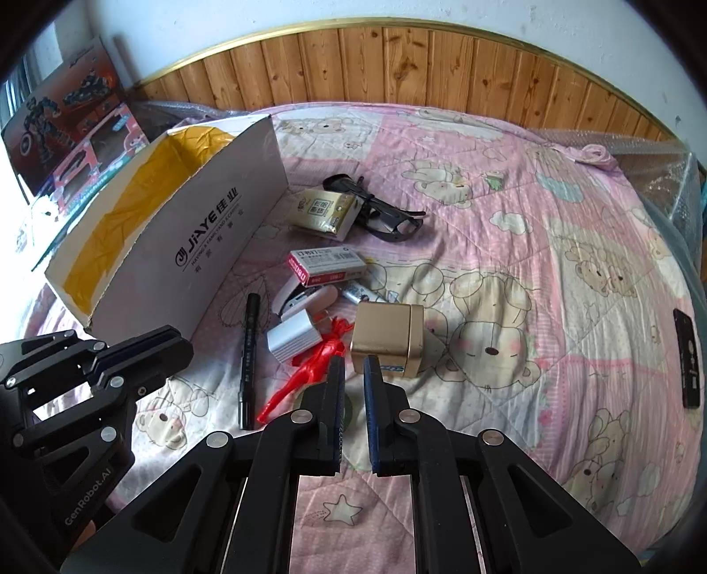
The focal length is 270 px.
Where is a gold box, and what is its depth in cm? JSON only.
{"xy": [389, 330], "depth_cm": 19.6}
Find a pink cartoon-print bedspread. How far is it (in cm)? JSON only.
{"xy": [538, 258], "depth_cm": 27.4}
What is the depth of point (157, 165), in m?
0.33
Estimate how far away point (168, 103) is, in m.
0.52
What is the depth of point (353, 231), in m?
0.31
